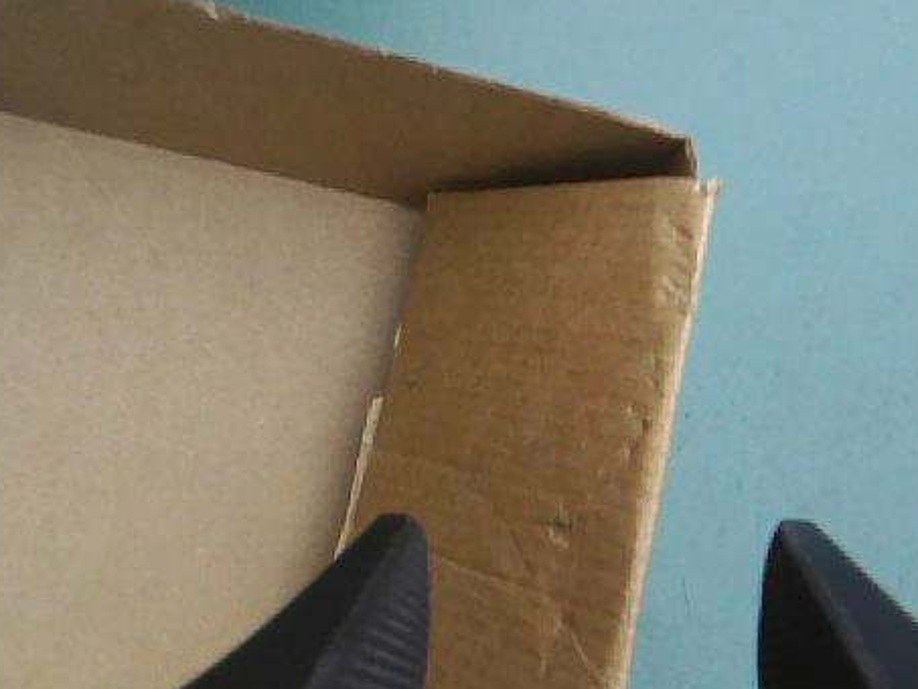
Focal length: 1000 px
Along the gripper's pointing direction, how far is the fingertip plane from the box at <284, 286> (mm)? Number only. 168
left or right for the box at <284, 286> left
